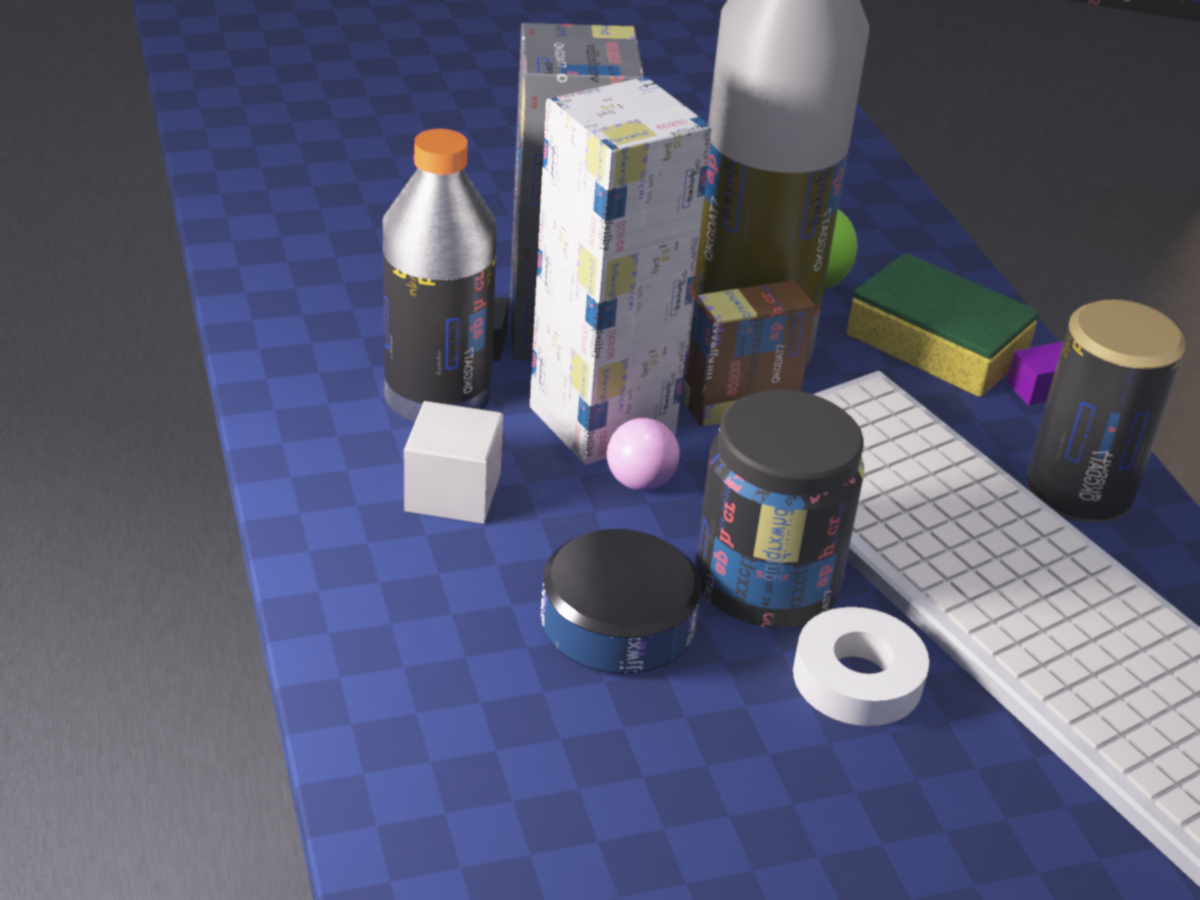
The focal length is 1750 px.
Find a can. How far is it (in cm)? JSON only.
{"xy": [620, 601], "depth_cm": 92.0}
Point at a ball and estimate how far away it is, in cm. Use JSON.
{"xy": [643, 454], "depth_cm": 102.0}
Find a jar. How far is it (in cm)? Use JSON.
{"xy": [779, 507], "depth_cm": 90.3}
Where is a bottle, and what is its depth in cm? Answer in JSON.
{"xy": [438, 283], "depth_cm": 102.1}
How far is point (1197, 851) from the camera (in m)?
0.841
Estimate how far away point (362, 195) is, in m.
1.297
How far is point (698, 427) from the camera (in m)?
1.102
